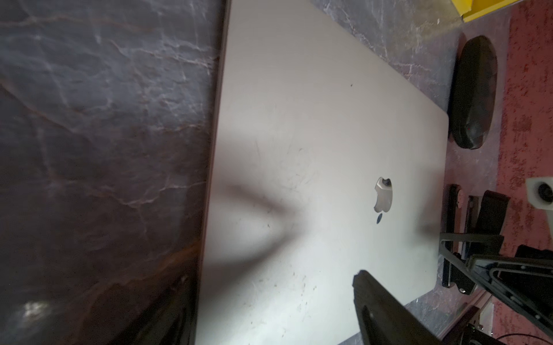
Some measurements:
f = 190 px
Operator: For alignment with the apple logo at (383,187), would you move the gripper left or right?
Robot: right
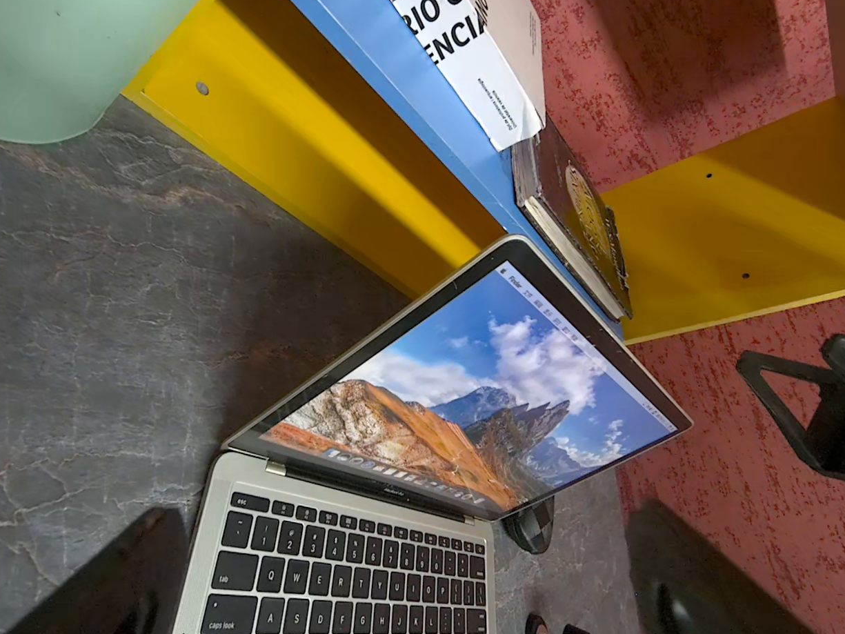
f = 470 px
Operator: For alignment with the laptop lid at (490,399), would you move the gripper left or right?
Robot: right
